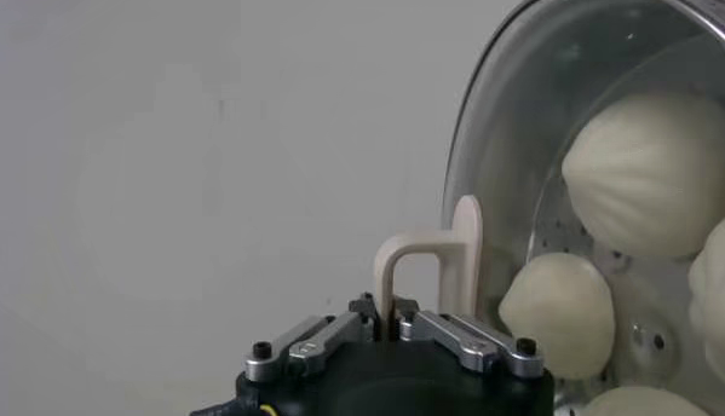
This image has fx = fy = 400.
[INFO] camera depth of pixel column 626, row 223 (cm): 18.0
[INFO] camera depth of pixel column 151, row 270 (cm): 48.5
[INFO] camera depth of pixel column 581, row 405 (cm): 26.5
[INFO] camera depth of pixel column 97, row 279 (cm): 48.8
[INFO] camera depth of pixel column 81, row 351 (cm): 49.4
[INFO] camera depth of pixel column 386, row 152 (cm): 48.0
